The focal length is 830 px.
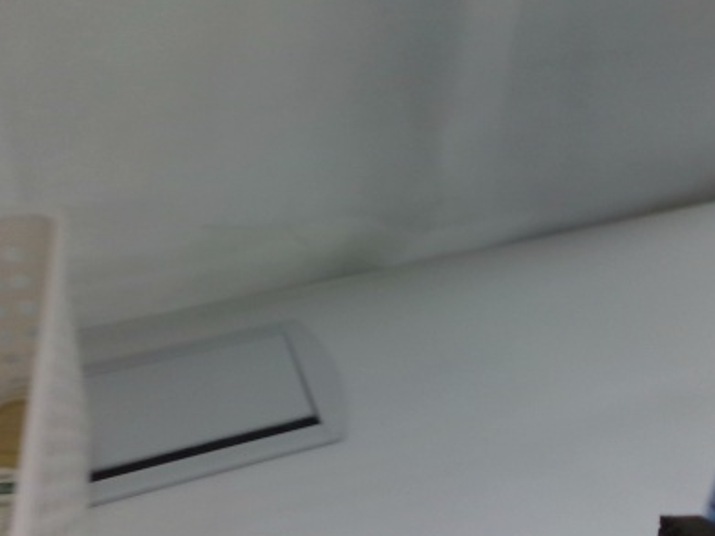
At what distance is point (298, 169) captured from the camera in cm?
52.5

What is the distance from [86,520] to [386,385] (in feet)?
0.576

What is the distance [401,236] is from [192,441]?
213mm

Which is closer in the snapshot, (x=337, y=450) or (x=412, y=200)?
(x=337, y=450)

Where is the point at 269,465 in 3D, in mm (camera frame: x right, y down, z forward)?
(-46, 105, 438)

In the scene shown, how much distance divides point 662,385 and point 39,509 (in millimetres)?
333

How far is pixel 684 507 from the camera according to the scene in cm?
39.7

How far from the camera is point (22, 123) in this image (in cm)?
45.1

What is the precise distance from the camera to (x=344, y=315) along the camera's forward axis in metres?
0.531

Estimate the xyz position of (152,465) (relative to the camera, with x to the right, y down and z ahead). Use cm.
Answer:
(-10.9, 10.5, 44.2)

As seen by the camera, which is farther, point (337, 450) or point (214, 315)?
point (214, 315)

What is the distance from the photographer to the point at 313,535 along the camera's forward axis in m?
0.403

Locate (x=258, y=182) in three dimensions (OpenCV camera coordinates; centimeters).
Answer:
(-6.2, -5.4, 52.1)

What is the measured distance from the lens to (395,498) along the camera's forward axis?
0.416m

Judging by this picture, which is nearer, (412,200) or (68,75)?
(68,75)

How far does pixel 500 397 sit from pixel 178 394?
18.6cm

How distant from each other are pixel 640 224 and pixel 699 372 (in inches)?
5.75

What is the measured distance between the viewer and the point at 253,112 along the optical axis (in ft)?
1.613

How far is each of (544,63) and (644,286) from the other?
158 millimetres

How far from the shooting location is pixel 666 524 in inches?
4.25

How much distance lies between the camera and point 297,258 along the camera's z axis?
56.6cm
